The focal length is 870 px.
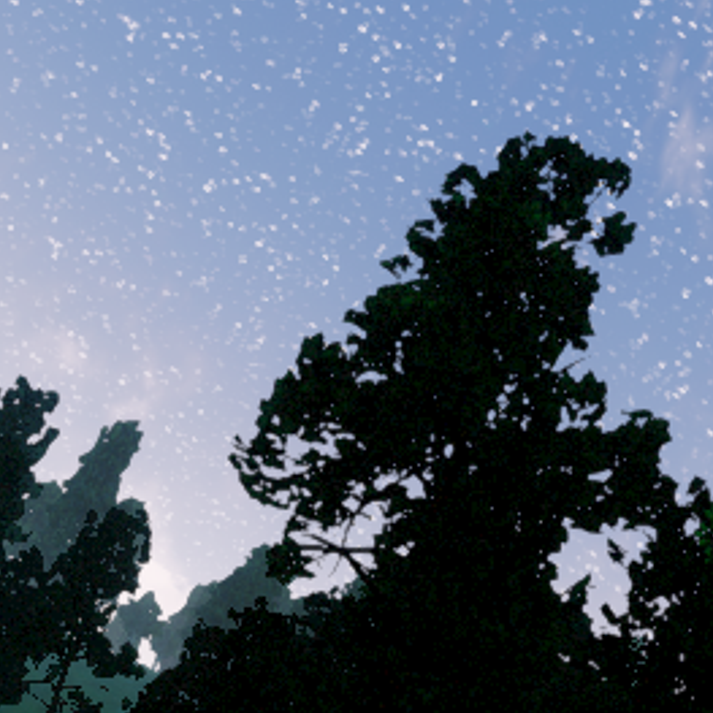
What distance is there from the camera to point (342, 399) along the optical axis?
41.0 meters

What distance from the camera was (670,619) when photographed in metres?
29.5

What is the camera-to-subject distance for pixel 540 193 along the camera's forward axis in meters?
58.8

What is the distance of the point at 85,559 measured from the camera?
66105 mm

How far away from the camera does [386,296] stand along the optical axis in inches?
1453

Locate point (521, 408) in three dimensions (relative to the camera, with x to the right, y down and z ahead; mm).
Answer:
(7528, 2734, 41833)

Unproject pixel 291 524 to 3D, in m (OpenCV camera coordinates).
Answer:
(-3.49, 8.99, 44.82)

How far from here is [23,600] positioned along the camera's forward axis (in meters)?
67.6

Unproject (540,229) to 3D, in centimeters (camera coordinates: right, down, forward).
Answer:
(873, -569, 4585)

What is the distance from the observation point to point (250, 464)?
4201 centimetres

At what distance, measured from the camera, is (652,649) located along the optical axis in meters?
29.6

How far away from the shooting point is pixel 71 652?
6056cm
